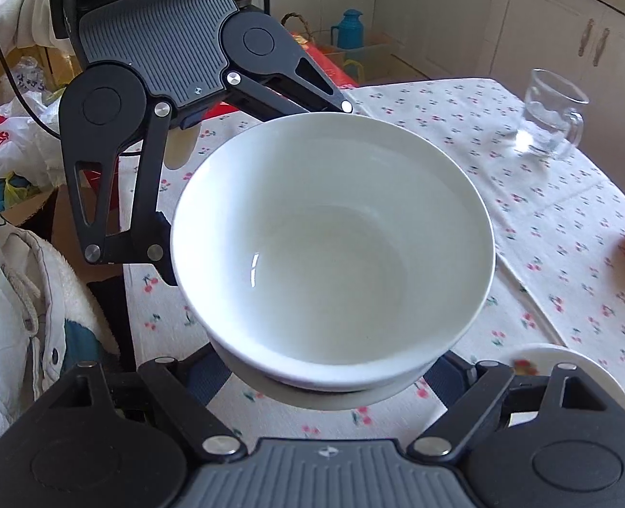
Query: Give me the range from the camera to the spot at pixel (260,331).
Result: About 12.3 centimetres.
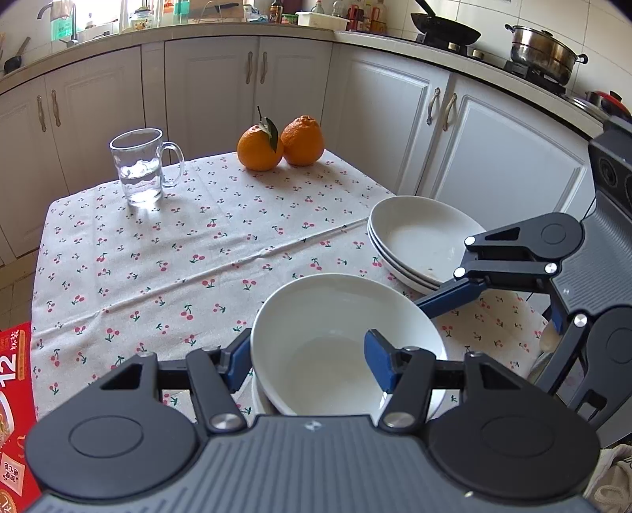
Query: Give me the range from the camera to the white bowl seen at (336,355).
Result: About 18.1 centimetres.
